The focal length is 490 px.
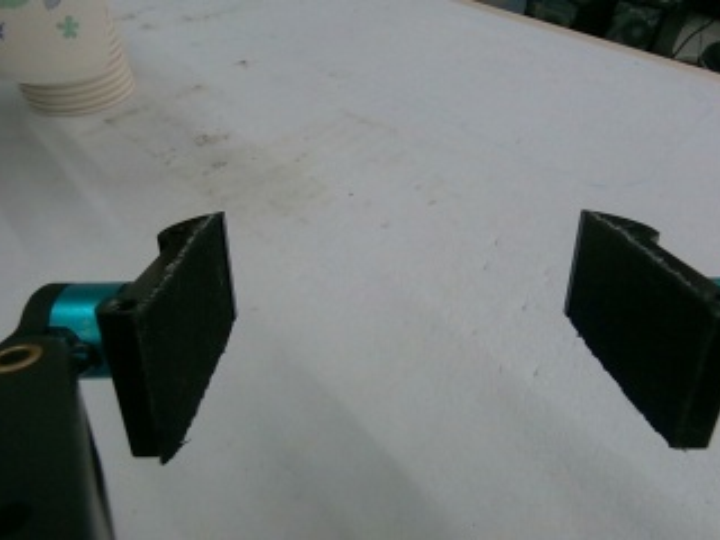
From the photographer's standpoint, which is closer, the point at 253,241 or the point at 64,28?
the point at 253,241

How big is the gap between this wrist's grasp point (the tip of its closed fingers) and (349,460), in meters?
0.08

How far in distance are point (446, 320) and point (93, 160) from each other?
9.04 inches

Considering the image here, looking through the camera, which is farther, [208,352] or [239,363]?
[239,363]

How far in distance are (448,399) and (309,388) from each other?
52 millimetres

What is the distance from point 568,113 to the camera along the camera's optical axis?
33.5cm

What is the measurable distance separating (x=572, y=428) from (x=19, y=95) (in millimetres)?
408

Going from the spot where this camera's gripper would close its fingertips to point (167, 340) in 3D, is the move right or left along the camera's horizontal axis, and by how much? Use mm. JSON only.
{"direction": "left", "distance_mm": 40}

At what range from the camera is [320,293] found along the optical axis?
0.22m

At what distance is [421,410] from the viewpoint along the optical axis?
179 mm

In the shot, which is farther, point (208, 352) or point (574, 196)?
point (574, 196)

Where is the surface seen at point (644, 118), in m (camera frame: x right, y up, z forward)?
(0.194, 0.104, 0.331)

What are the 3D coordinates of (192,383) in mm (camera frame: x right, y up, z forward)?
(-30, -20, 87)

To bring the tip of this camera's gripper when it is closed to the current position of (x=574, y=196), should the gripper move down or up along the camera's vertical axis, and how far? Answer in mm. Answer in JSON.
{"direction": "up", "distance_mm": 47}

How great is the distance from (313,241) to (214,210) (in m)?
0.06

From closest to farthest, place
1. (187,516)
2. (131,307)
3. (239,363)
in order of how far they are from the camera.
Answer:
(131,307) → (187,516) → (239,363)

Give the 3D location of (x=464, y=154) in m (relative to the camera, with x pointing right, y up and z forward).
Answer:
(0.064, 0.071, 0.298)

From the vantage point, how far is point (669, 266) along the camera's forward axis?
82 mm

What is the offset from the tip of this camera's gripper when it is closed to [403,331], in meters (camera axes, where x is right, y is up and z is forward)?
(0.009, -0.019, 0.091)

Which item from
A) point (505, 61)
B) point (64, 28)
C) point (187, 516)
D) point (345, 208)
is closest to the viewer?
point (187, 516)

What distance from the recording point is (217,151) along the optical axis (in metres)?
0.30

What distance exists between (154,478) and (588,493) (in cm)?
14.3

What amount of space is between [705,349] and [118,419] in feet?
0.58

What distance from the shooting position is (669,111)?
1.109 feet

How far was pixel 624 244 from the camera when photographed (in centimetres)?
9.2

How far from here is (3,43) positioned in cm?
29.7

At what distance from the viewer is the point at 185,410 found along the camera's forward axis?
8.3 centimetres
